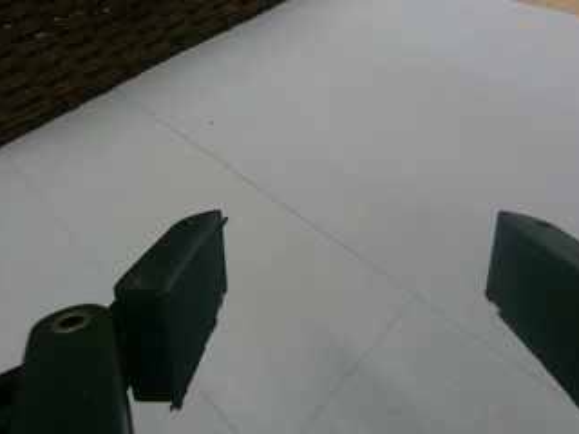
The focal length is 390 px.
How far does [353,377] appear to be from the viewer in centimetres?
16.0

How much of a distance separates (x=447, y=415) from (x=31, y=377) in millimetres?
141

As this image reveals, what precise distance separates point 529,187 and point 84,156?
280 mm

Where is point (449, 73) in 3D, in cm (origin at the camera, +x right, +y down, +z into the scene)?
(11.8, -10.6, 28.0)

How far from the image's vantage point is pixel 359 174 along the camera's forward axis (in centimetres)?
23.0

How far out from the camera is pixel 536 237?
0.258 feet

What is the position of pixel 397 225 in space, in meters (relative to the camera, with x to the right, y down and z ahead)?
(0.057, 0.004, 0.203)

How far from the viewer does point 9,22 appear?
264mm

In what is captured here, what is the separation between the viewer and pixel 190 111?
293mm

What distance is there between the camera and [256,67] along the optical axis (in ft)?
1.048

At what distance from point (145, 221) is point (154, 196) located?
0.063 ft

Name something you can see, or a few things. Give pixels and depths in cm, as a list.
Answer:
- basket (47, 55): 28.6 cm

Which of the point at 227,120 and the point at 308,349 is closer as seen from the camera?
the point at 308,349

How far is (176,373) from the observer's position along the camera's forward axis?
0.238 ft

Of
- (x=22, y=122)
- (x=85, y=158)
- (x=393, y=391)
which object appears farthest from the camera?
(x=22, y=122)

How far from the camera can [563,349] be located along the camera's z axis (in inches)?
2.83

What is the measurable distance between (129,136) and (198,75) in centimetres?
8.0

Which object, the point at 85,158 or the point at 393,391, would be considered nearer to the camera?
the point at 393,391
